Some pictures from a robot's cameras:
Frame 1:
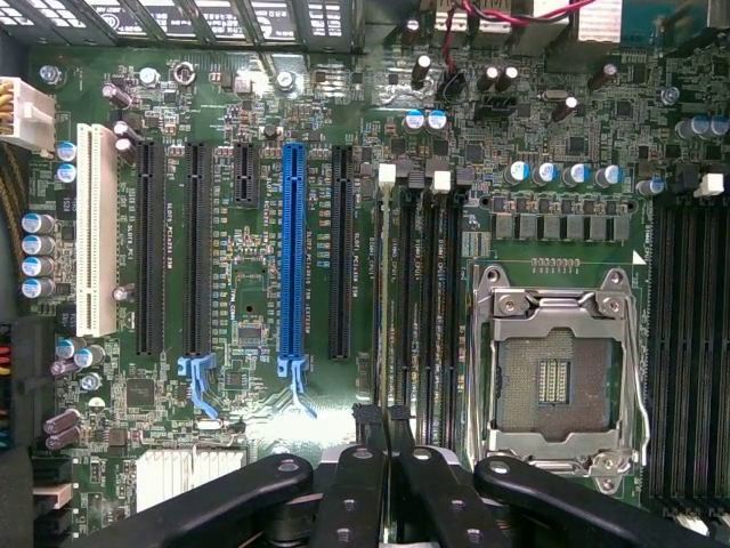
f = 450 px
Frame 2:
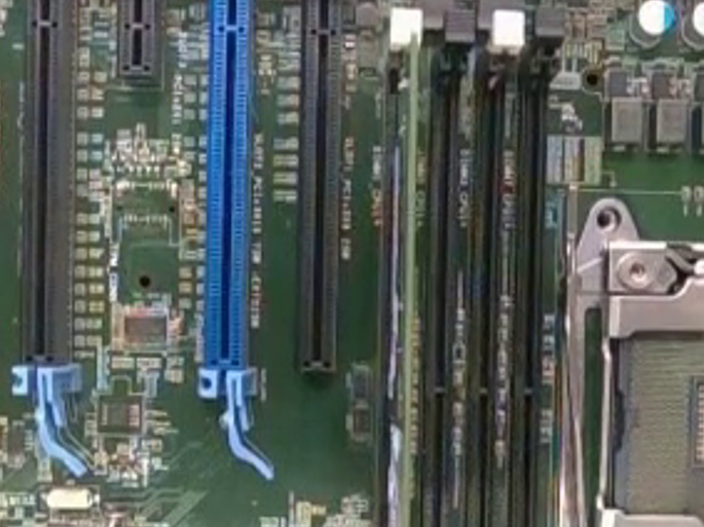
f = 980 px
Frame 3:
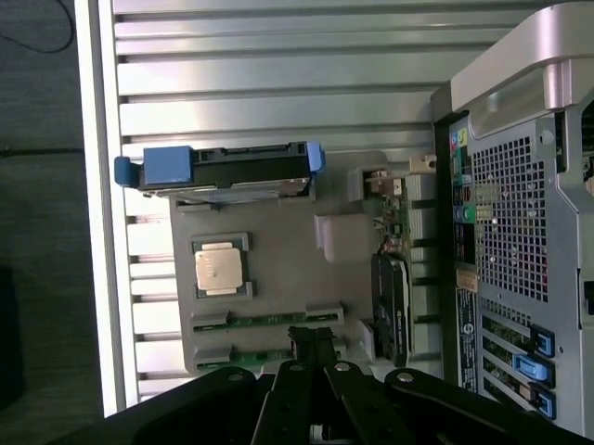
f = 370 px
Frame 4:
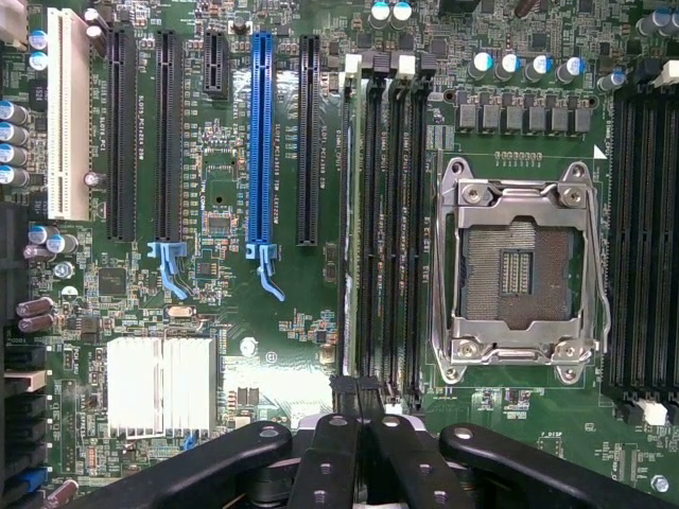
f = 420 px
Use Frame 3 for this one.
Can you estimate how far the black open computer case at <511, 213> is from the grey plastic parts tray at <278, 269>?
Approx. 8 inches
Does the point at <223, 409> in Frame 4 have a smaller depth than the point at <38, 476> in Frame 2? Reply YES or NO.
YES
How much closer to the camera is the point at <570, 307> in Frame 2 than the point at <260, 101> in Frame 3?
5 inches
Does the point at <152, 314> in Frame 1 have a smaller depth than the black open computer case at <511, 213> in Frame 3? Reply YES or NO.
YES
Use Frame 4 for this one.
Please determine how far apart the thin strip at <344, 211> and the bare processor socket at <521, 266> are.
Approx. 3 inches
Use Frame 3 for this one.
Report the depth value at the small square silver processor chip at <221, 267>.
Approx. 14 inches
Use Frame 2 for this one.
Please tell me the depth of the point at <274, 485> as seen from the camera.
Approx. 9 inches
